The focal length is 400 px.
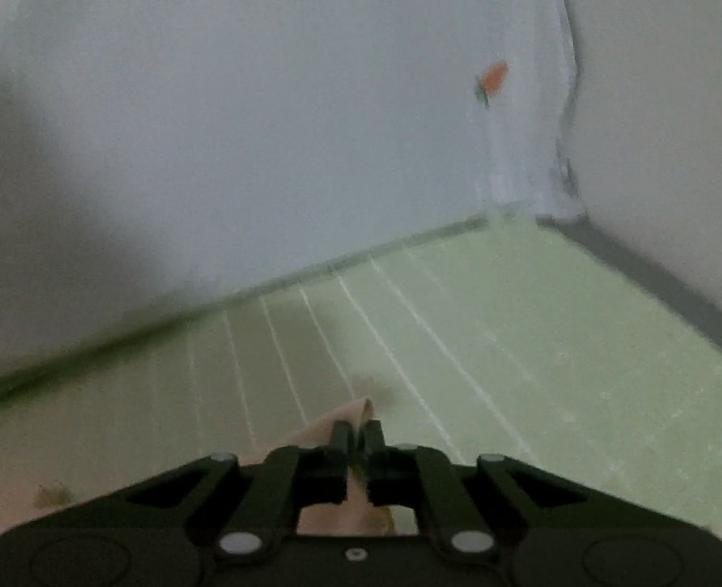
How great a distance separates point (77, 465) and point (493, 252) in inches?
16.42

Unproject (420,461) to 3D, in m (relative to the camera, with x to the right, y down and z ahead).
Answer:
(0.014, 0.038, 0.084)

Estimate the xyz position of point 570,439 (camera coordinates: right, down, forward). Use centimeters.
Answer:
(12.3, 8.2, 19.5)

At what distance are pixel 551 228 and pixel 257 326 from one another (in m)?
0.332

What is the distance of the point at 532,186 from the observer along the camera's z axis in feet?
1.397

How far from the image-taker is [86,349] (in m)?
0.322

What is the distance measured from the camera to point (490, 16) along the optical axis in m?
0.312

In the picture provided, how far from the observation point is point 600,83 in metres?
0.324

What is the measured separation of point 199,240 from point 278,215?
0.237 ft

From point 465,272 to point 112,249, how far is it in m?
0.315

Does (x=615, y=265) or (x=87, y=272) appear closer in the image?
(x=87, y=272)

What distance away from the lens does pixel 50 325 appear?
28.8cm

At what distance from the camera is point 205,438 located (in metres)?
0.234

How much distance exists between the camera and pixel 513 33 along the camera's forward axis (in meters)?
0.331

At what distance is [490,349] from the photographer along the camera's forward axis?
26.8cm

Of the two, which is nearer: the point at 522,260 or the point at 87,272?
the point at 87,272

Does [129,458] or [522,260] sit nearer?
[129,458]

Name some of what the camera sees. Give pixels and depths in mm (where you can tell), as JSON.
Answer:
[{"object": "grey edge strip", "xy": [670, 292], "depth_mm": 286}, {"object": "mat", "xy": [511, 335], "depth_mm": 276}, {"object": "pink garment", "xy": [352, 413]}]
